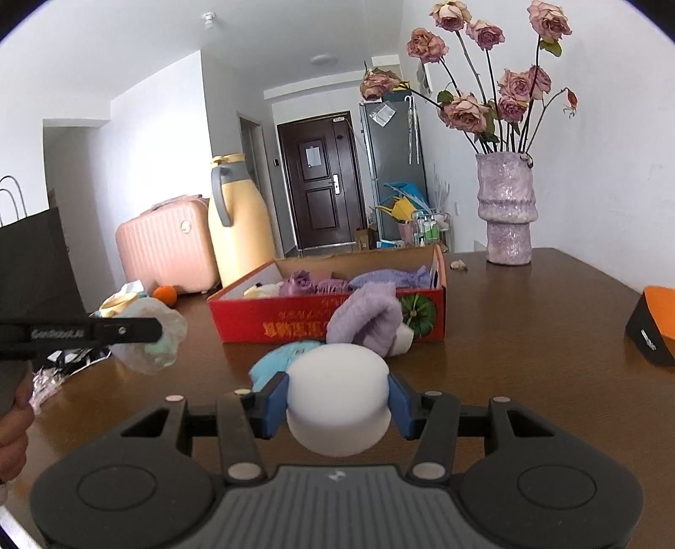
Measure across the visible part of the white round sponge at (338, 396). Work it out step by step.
Actual size ≈ 4.8 cm
Edges: (338, 343), (338, 457)
Apparent size = 457 - 343 = 114 px
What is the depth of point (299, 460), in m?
0.22
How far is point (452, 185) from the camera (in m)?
1.82
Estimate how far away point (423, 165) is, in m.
2.81
